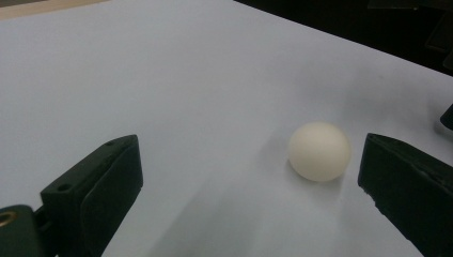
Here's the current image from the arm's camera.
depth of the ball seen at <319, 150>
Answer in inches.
It's 5.7 in away.
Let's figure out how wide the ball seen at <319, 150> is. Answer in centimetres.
Something like 4.0 cm.
